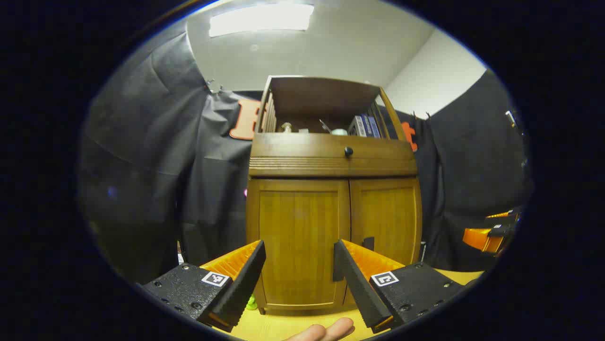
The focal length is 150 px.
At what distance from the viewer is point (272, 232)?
331 mm

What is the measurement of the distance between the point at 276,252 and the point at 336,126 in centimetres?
82.4

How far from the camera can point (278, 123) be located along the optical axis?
85.6 centimetres

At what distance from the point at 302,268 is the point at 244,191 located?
0.544 meters

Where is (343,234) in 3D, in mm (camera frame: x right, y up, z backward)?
(104, -174, -340)

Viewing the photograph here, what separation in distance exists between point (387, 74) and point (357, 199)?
852 mm

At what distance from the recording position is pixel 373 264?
0.086 metres

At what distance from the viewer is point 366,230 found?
34.7 centimetres

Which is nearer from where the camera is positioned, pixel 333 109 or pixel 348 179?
pixel 348 179

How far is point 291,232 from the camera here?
33.6cm

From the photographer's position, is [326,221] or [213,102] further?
[213,102]

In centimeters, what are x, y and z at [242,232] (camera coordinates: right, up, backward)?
(-28.8, -33.0, -64.7)

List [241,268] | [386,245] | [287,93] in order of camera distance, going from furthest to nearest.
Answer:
[287,93]
[386,245]
[241,268]

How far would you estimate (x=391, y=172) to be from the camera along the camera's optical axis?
40.7 centimetres

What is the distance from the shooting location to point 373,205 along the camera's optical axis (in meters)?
0.372

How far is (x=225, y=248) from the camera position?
57.7cm

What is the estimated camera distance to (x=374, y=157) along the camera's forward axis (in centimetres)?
42.4

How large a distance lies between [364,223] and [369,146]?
266 millimetres

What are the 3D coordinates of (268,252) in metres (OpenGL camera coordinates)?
(-0.081, -0.216, -0.313)

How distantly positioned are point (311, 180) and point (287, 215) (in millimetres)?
117

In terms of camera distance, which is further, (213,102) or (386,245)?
(213,102)

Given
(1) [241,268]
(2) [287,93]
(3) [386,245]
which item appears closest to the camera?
(1) [241,268]

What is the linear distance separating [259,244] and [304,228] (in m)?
0.225
